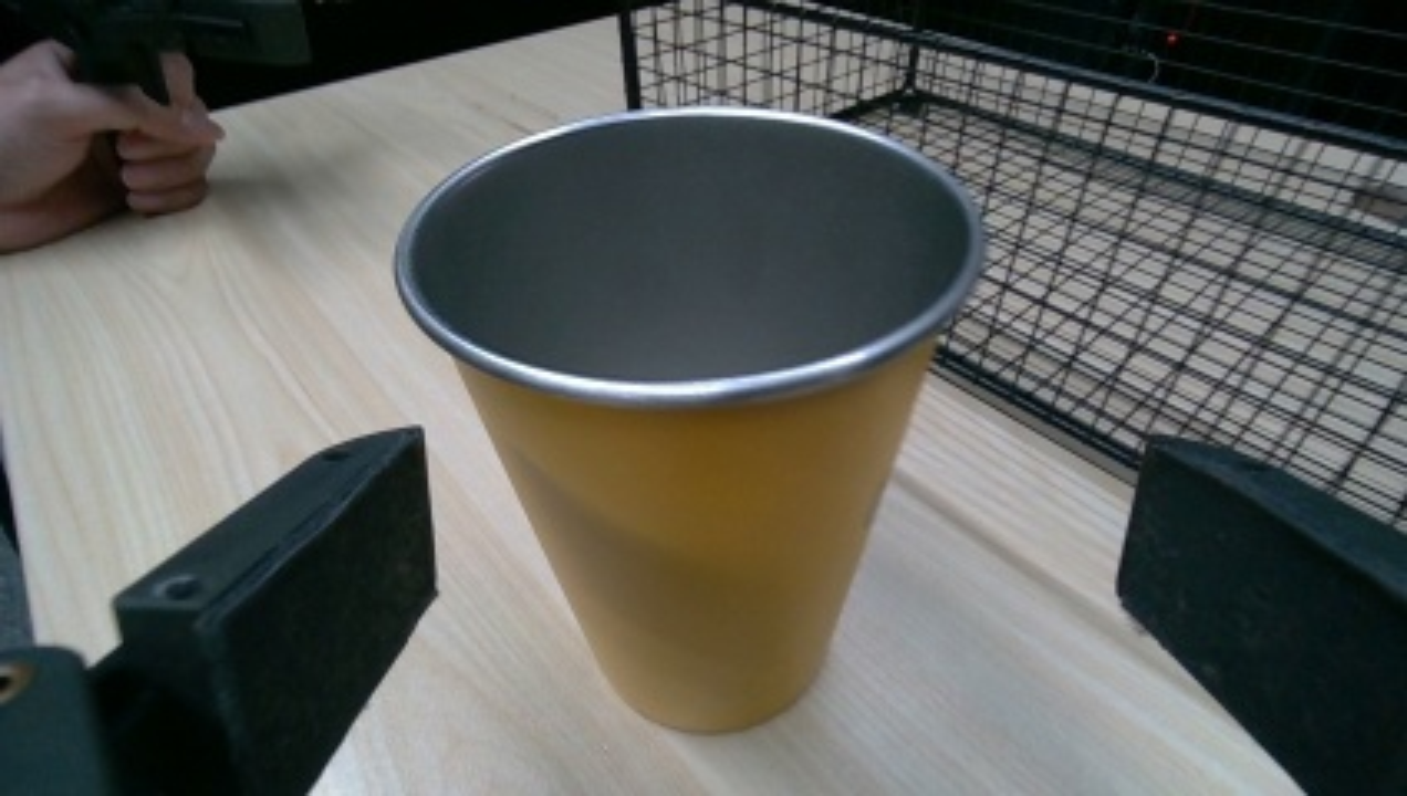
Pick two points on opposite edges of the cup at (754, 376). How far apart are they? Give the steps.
Actual size ≈ 9.5 cm
Edge pixels: (614, 117), (856, 563)
Size in pixels = √((856 - 614)² + (563 - 117)²) = 507 px
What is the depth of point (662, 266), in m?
0.157
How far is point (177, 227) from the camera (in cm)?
35.1
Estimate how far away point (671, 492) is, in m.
0.094
